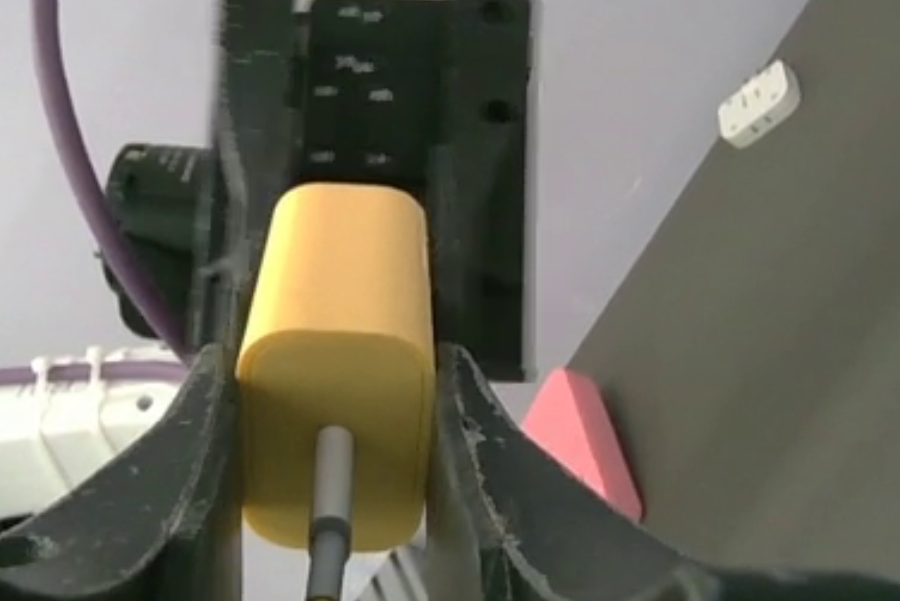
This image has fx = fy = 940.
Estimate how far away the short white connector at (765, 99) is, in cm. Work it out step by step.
Physical size ≈ 7.1 cm
Edges: (720, 135), (796, 76)
Size in the image = √((796 − 720)² + (135 − 76)²) = 96 px
Distance from the camera = focal length × physical size / size in the image = 940 × 7.1 / 96 = 69.5 cm
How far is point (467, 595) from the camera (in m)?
0.076
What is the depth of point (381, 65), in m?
0.245
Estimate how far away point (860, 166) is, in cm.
61.8
